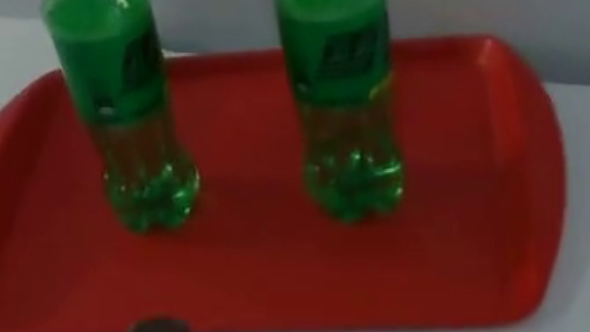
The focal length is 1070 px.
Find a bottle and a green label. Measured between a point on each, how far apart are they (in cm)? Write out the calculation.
Bottle: pixel (95, 13), depth ≈ 57.8 cm
Green label: pixel (338, 58), depth ≈ 57.1 cm
Difference in the image plane ≈ 13.3 cm
Depth difference = 57.8 − 57.1 = 0.7 cm
Distance = √(difference in the image plane² + depth difference²) = √(13.3² + 0.7²) = 13.3 cm
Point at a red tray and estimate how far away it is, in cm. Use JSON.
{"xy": [37, 260], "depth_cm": 67.5}
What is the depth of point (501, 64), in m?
0.721
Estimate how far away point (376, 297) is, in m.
0.605
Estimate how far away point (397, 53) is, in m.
0.768
